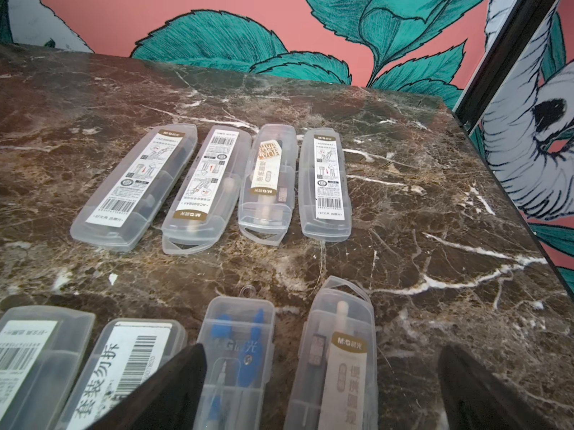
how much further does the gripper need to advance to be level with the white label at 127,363 around 1.9cm
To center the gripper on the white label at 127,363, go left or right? left
